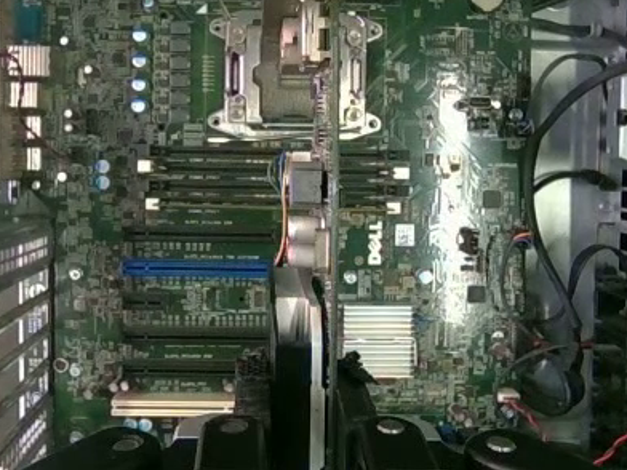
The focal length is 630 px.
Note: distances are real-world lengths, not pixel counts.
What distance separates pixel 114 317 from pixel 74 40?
0.167 meters

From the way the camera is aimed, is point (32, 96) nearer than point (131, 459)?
No

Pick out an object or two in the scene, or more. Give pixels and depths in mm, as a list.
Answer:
- gpu (301, 355): 137 mm

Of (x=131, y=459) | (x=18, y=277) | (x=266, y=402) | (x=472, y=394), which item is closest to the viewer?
(x=131, y=459)

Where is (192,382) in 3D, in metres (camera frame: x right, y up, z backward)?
(-0.073, -0.089, -0.383)

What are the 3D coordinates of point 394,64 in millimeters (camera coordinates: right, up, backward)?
(48, 102, -374)

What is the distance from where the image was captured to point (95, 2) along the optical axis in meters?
0.355

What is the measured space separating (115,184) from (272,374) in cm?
25.9

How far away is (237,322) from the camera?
15.05 inches

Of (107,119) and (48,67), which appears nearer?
(48,67)

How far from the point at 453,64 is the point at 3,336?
29.1 centimetres

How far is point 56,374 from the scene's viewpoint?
0.379 meters

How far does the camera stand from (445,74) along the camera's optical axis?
37.8cm

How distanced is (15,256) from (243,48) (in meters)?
0.172

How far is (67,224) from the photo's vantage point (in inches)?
14.49

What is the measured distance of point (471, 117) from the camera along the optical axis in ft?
1.252

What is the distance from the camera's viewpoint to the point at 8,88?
329 mm

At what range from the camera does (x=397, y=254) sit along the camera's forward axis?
387mm
